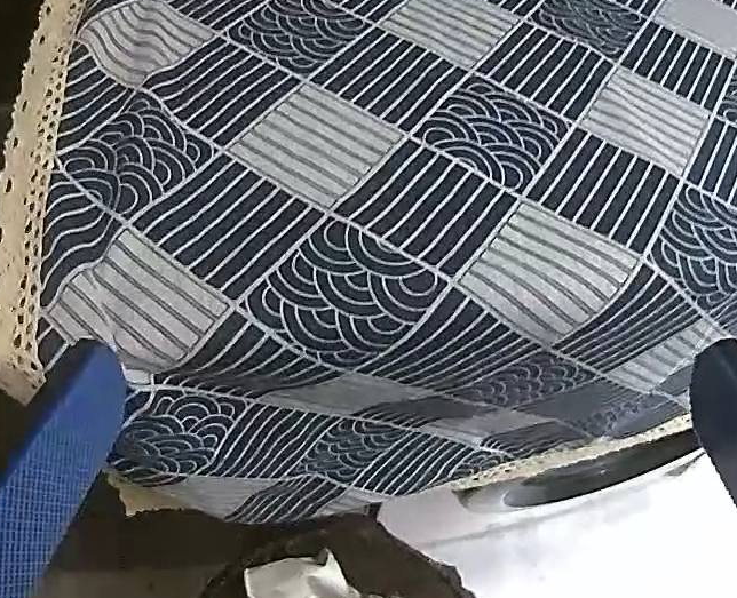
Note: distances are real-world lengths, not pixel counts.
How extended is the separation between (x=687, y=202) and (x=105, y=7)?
40.0 centimetres

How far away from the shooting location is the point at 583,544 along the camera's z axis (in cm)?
111.9

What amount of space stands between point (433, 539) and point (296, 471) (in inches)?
27.98

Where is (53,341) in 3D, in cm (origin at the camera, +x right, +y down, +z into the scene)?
(-15.2, 2.6, 32.0)

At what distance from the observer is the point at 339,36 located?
1.456 ft

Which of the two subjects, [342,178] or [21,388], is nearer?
[21,388]

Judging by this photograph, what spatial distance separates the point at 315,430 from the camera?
1.510 ft

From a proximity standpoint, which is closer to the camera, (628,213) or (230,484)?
(628,213)

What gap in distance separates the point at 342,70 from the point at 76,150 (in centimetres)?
17.3

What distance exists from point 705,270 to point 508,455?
11.13 inches

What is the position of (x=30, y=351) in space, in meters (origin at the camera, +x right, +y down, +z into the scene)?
(-0.164, 0.032, 0.319)

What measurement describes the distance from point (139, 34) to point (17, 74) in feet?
0.863

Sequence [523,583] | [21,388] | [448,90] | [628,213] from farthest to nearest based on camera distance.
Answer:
[523,583] > [448,90] > [628,213] > [21,388]

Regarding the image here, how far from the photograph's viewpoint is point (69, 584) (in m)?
1.011

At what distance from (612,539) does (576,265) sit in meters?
0.928

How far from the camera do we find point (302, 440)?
1.515ft

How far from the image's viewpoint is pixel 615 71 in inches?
17.35

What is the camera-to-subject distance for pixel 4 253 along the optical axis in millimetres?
340

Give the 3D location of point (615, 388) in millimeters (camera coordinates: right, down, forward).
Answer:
(163, 64, 454)

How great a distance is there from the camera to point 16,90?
2.048 ft

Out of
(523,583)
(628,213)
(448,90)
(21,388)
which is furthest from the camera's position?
(523,583)

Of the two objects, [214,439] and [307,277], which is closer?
[307,277]

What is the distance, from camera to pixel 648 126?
0.416m
